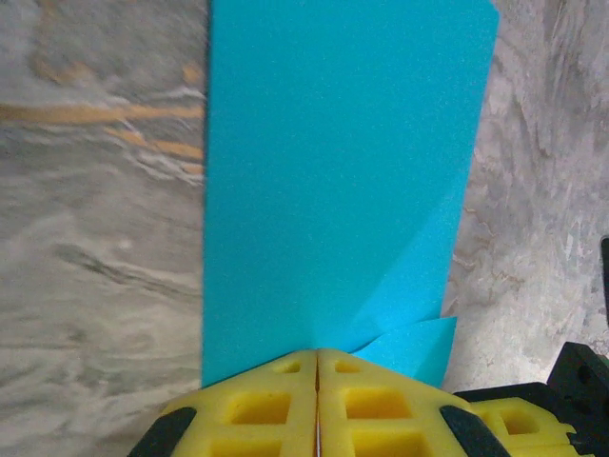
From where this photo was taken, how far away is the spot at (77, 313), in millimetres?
I'd say 54mm.
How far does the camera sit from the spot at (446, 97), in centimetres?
About 11.5cm.
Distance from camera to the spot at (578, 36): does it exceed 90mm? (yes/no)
yes
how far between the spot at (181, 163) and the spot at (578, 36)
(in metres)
My estimate is 0.248m.
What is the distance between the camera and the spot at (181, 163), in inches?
It's 2.4in away.
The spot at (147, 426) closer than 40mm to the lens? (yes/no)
no
